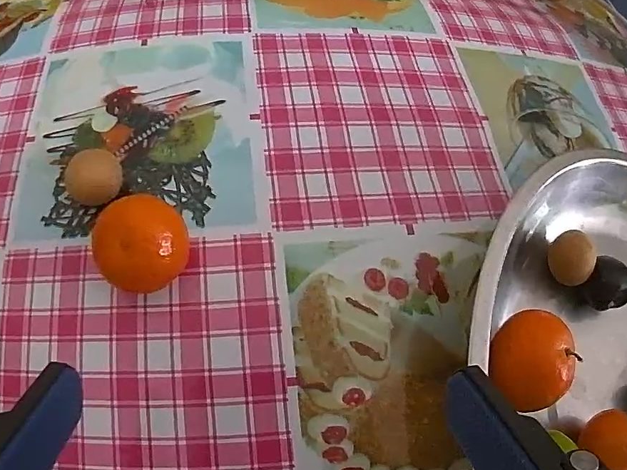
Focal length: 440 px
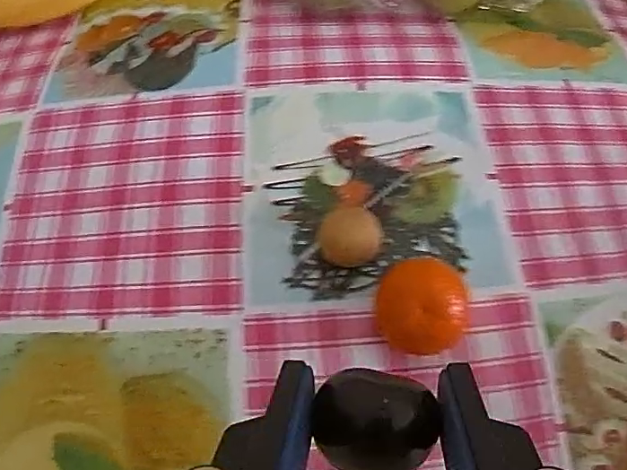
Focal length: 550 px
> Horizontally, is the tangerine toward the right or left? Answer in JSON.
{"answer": "right"}
